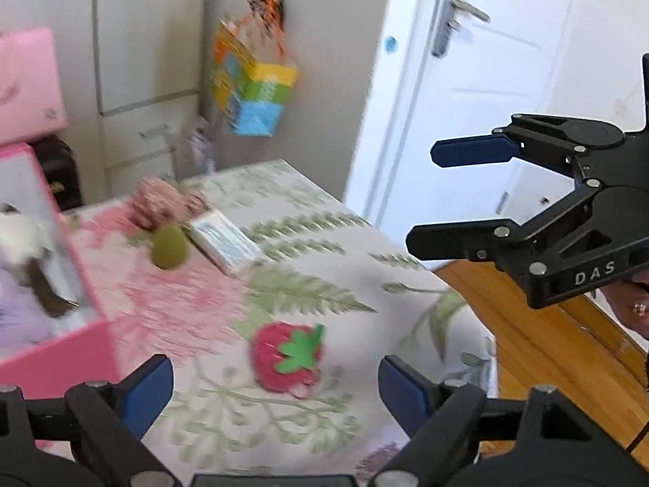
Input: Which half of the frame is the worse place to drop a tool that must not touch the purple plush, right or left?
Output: left
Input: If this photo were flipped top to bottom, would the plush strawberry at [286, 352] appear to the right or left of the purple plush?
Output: right
